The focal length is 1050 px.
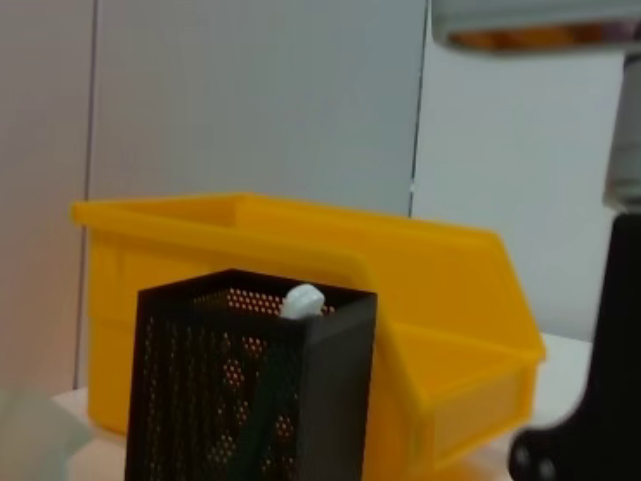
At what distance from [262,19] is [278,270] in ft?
1.018

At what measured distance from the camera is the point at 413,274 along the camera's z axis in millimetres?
597

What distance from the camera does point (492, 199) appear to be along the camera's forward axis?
940mm

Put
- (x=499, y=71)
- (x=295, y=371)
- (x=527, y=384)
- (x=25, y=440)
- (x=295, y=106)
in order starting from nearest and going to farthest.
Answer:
(x=295, y=371), (x=25, y=440), (x=527, y=384), (x=295, y=106), (x=499, y=71)

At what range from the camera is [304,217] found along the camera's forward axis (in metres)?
0.640

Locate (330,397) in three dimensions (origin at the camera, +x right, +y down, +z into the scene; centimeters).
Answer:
(0.4, 6.0, 40.6)

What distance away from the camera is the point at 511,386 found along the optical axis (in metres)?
0.540

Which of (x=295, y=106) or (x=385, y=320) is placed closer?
(x=385, y=320)

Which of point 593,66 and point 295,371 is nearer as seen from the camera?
point 295,371

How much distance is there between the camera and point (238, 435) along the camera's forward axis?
0.395m

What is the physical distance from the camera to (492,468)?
22.35 inches

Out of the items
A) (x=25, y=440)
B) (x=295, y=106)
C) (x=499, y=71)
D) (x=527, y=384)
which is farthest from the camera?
(x=499, y=71)

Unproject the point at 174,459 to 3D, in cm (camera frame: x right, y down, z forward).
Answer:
(-5.5, 8.2, 40.7)

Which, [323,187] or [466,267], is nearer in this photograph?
[466,267]

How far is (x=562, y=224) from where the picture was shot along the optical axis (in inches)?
35.89

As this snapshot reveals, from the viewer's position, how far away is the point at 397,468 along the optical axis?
46.3cm

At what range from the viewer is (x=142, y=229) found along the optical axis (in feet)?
1.760

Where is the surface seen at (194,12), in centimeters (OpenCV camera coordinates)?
(-8.2, -14.9, 68.7)

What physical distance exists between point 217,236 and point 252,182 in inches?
10.35

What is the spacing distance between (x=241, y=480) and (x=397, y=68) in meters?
0.588

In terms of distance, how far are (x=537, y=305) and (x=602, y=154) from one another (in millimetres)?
145

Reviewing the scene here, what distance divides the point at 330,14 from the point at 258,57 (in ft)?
0.322

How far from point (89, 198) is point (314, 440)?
29.1 cm
